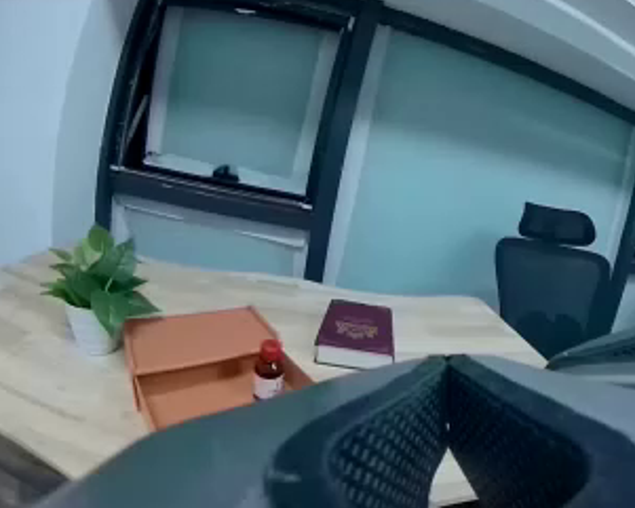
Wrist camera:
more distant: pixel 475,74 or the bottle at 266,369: pixel 475,74
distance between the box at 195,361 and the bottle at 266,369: 4.4 in
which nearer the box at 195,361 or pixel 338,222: the box at 195,361
